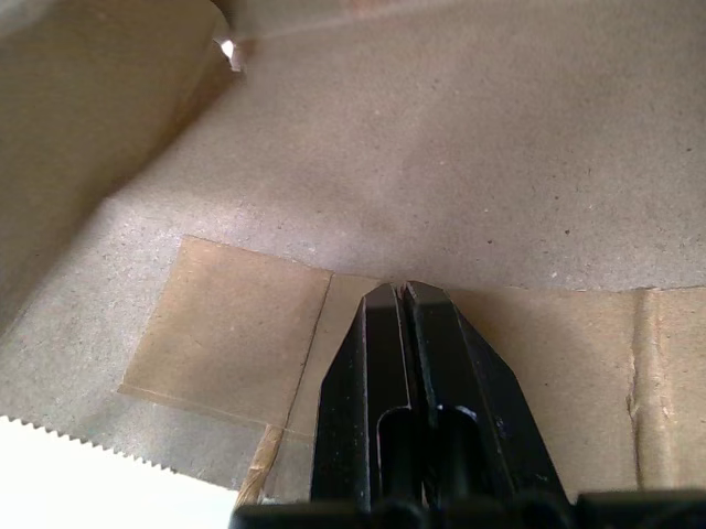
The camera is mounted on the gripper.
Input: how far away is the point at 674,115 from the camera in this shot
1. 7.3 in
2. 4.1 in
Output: 2
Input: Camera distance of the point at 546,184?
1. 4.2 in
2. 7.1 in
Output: 1
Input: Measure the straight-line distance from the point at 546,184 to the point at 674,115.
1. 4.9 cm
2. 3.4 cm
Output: 2
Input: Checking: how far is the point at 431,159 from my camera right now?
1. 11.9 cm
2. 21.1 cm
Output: 1
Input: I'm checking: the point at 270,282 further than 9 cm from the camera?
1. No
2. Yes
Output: 2
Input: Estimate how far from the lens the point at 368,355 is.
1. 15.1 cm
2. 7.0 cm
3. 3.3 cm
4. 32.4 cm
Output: 2
